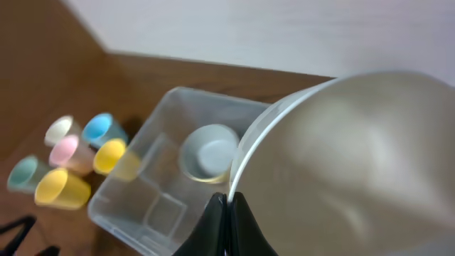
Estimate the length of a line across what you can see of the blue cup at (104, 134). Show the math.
Real size: about 7.6 cm
Edge pixels: (92, 144), (118, 123)
Size in the image = sqrt((118 - 92)^2 + (144 - 123)^2) = 33 px
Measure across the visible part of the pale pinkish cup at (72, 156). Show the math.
Real size: about 7.4 cm
Edge pixels: (68, 168), (79, 138)
Size in the image = sqrt((79 - 68)^2 + (168 - 138)^2) = 32 px
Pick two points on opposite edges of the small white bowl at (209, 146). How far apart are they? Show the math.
Real size: about 11.7 cm
Edge pixels: (199, 180), (215, 124)
Size in the image = sqrt((215 - 199)^2 + (180 - 124)^2) = 58 px
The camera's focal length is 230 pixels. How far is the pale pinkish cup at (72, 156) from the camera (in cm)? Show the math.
Depth = focal length * real size / size in the image = 230 * 7.4 / 32 = 53.2 cm
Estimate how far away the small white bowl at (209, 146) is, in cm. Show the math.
Depth = focal length * real size / size in the image = 230 * 11.7 / 58 = 46.4 cm
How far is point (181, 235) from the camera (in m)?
0.44
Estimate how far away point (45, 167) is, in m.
0.57
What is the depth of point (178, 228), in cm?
44.9
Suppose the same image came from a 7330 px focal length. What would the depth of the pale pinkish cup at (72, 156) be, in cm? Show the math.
Depth = focal length * real size / size in the image = 7330 * 7.4 / 32 = 1695.1 cm
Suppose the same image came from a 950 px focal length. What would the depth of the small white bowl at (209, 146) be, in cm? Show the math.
Depth = focal length * real size / size in the image = 950 * 11.7 / 58 = 191.6 cm
